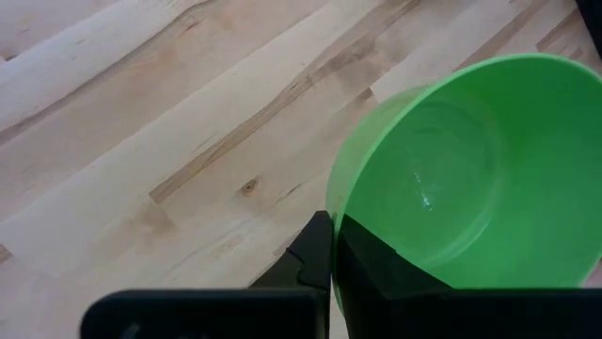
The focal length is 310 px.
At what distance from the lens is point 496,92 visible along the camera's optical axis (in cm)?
12.7

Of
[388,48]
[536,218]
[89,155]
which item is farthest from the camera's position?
[388,48]

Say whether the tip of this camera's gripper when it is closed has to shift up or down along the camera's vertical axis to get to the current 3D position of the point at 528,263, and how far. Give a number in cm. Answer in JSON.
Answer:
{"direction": "down", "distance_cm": 2.3}

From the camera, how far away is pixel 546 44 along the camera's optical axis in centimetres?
38.3

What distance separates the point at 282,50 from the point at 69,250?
23.9 centimetres

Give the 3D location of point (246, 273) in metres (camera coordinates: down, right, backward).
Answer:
(0.090, -0.051, -0.273)

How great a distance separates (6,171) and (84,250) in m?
0.077

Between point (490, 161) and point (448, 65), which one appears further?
point (448, 65)

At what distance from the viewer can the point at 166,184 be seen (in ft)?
0.822

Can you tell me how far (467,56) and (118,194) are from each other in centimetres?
38.1

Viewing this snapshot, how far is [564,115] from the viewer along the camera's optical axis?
0.404 ft

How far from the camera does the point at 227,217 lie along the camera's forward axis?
0.874 ft

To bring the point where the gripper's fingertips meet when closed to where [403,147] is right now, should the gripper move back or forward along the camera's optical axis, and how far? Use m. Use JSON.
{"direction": "forward", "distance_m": 0.028}

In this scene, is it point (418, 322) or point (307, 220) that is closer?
point (418, 322)

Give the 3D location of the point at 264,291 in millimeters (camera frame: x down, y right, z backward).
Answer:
(14, -5, -36)

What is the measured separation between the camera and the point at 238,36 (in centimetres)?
26.6

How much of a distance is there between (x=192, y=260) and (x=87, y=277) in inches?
3.04

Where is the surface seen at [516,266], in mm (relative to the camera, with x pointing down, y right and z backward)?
(44, 101, -142)

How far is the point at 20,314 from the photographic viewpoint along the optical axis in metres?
0.221

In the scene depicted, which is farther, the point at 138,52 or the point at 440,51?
the point at 440,51

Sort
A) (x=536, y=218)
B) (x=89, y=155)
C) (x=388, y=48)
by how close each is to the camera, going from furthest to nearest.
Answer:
(x=388, y=48)
(x=89, y=155)
(x=536, y=218)

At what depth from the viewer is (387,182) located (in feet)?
0.464

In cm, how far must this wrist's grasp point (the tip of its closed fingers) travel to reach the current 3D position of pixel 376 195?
4.0

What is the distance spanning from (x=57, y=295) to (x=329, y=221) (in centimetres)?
24.7

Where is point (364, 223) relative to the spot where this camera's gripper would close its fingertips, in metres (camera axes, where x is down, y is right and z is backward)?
(0.004, 0.018, -0.031)

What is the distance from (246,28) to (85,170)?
0.176 metres

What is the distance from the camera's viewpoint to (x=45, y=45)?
0.222 metres
